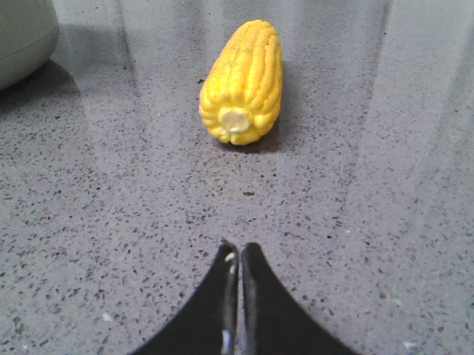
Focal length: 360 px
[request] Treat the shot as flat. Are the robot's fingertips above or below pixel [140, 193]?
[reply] below
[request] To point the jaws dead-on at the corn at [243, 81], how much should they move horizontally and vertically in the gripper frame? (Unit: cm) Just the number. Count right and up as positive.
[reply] 0.3, 4.4
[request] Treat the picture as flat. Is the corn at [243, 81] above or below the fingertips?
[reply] above
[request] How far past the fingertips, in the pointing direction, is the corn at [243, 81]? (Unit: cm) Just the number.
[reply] 12.1
